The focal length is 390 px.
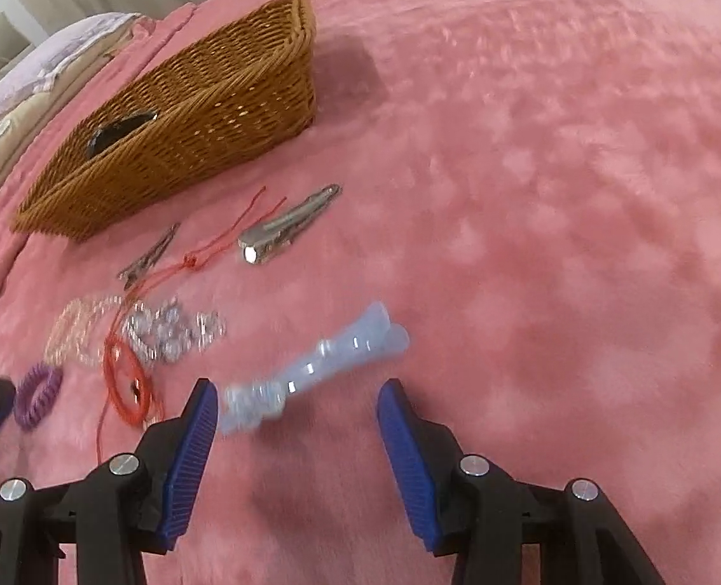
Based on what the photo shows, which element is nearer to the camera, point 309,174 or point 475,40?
point 309,174

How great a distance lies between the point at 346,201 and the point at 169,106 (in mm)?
271

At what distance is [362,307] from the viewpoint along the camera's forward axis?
144 millimetres

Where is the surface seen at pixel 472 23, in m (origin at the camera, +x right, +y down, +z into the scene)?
(0.097, -0.210, 0.249)

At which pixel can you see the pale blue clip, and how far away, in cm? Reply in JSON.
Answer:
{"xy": [315, 372], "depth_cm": 12.4}

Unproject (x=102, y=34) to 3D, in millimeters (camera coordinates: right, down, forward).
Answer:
(-763, -823, 821)

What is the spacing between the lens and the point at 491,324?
12.4 centimetres

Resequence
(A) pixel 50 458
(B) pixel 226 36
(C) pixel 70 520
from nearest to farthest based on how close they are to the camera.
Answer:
(C) pixel 70 520 < (A) pixel 50 458 < (B) pixel 226 36

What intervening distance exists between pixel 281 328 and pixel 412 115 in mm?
136

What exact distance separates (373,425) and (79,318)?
0.210 metres

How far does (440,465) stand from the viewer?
81mm

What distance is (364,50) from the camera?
0.272 m

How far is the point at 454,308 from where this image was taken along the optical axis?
0.132 metres

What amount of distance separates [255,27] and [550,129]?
27.5 cm

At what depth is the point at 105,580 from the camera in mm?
39

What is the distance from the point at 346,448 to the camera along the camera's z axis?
11.6cm

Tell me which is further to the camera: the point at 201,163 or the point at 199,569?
the point at 201,163

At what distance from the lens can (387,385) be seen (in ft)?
0.375
